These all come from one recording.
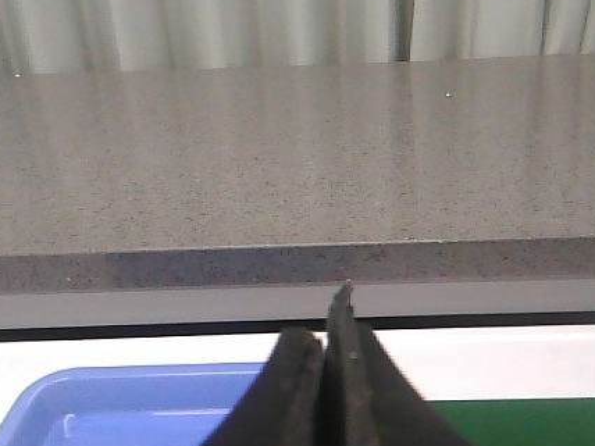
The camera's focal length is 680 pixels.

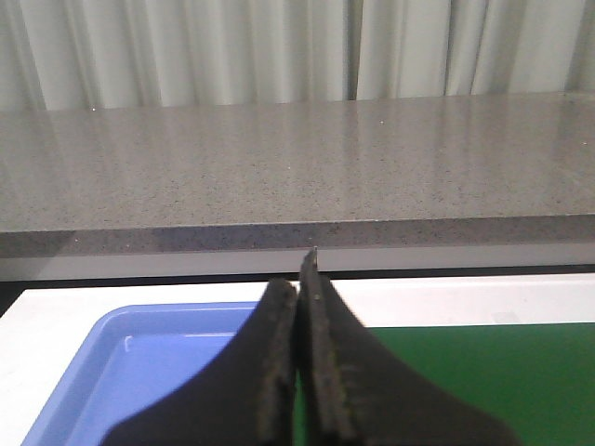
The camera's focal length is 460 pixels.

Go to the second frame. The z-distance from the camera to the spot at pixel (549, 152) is 76.4 centimetres.
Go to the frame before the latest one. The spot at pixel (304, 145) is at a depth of 79.8 centimetres.
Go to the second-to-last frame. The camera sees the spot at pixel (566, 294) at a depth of 60.3 centimetres.
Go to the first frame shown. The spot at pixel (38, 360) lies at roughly 61.6 centimetres from the camera.
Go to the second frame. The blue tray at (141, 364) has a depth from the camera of 50.1 centimetres.
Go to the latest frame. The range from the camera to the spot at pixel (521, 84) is 116.0 centimetres.
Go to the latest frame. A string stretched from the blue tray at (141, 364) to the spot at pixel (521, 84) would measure 109.1 centimetres.
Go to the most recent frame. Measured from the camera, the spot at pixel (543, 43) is 111.4 centimetres away.
